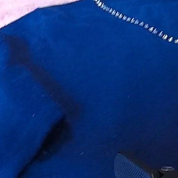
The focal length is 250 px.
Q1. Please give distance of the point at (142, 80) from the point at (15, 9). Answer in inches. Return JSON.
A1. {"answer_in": 10}

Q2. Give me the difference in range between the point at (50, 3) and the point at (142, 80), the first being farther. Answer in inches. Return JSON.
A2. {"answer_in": 6}

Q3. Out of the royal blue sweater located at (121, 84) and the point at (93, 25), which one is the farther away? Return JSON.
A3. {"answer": "point at (93, 25)"}

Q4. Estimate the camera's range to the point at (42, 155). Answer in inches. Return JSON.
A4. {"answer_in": 7}

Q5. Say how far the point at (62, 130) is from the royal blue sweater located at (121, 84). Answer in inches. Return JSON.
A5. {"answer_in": 3}

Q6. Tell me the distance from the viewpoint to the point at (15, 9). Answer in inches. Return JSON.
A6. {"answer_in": 15}

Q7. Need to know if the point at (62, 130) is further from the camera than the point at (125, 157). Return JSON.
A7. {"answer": true}

